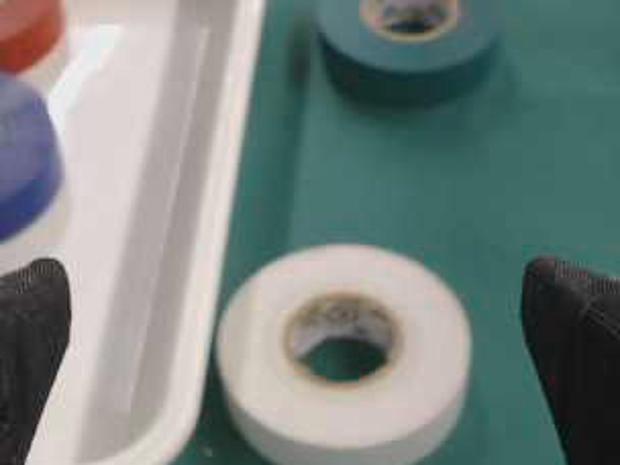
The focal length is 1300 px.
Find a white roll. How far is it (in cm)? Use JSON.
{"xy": [368, 427], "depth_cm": 36.9}
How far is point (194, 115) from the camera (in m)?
0.479
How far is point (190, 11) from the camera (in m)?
0.527
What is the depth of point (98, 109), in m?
0.490
